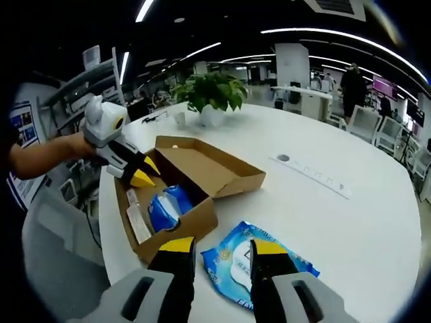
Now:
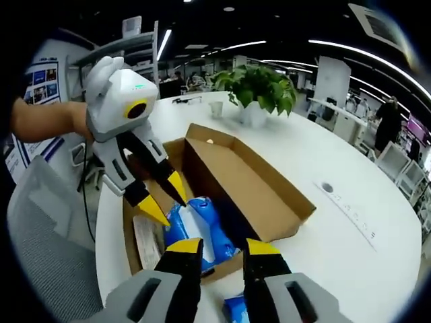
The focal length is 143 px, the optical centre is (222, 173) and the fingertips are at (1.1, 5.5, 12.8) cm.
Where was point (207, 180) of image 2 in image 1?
[175, 174]
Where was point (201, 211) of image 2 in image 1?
[171, 192]
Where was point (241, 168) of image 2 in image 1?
[201, 160]
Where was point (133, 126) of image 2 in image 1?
[116, 135]
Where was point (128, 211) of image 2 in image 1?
[123, 199]
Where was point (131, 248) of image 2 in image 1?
[128, 228]
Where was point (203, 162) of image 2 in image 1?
[171, 162]
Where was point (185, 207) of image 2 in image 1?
[162, 196]
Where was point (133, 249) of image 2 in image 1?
[129, 228]
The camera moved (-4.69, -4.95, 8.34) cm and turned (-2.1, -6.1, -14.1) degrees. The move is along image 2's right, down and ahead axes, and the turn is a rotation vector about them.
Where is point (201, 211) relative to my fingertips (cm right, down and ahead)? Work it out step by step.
Match in image 1: (171, 192)
Lens distortion: small
Without the rotation = (171, 192) rotated by (2.1, 6.1, 14.1) degrees = (185, 176)
Parallax in y = 176 - 211 = -35 px
Pixels from centre = 176 - 173 = 3 px
Depth = (focal length * move down - pixels from centre * move ahead) / parallax = (143 * (-4.95) - 3 * 8.34) / (-35) = (-707.85 - 25.02) / (-35) = -732.87 / (-35) = 20.9 cm
Right of the camera ≈ -3.2 cm
Down from the camera ≈ 5.8 cm
From the fingertips = (right, down, depth) - fingertips = (-3.2, 5.8, 20.9) - (1.1, 5.5, 12.8) = (-4.3, 0.3, 8.1) cm
Is that point where the fingertips would close? no
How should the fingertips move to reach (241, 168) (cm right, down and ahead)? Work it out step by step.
Match in image 1: (201, 160)
Lens distortion: small
Without the rotation = (201, 160) rotated by (2.1, 6.1, 14.1) degrees = (221, 152)
Parallax in x = 221 - 241 = -20 px
Pixels from centre = 221 - 222 = -1 px
Depth = (focal length * move right - pixels from centre * move ahead) / parallax = (143 * (-4.69) - (-1) * 8.34) / (-20) = (-670.67 - (-8.34)) / (-20) = -662.33 / (-20) = 33.1 cm
Right of the camera = (x - centre x) * depth / focal length = (241 - 222) * 33.1 / 143 = 4.4 cm
Down from the camera = (y - centre y) * depth / focal length = (168 - 173) * 33.1 / 143 = -1.2 cm
From the fingertips = (right, down, depth) - fingertips = (4.4, -1.2, 33.1) - (1.1, 5.5, 12.8) = (3.3, -6.7, 20.3) cm
Is that point where the fingertips would close? no
